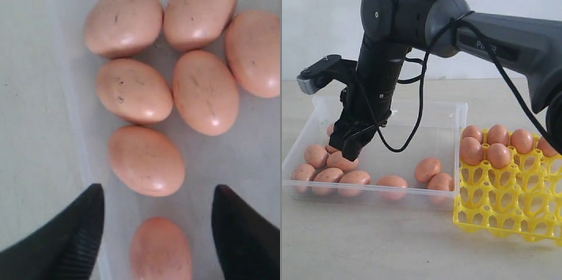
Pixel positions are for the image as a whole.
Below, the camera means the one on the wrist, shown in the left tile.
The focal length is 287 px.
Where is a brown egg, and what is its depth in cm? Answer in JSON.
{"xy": [160, 248], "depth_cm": 18.0}
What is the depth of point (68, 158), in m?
0.234
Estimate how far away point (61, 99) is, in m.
0.235
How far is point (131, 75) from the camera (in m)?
0.185
